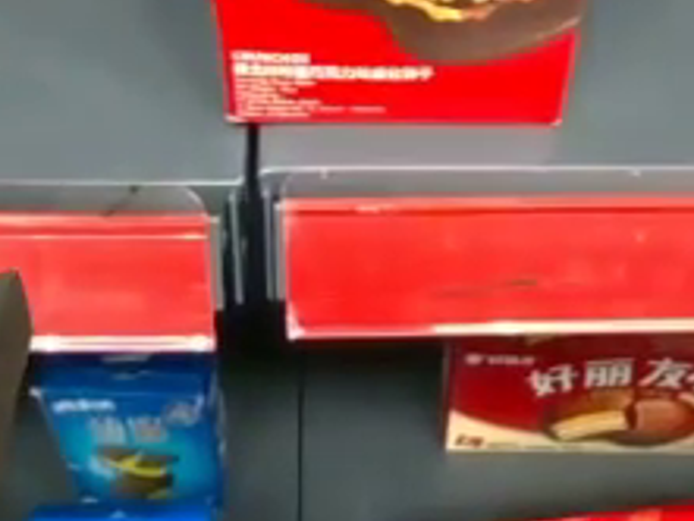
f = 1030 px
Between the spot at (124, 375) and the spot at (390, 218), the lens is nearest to the spot at (390, 218).
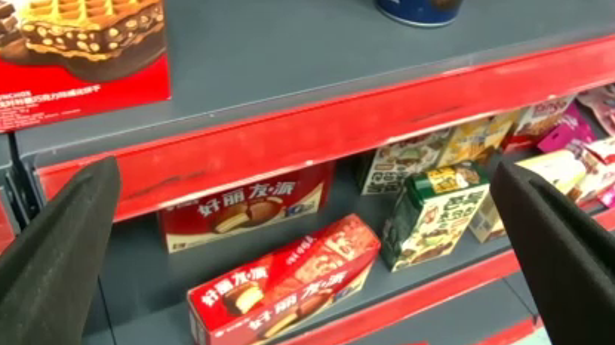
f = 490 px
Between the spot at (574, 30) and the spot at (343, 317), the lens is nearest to the spot at (574, 30).
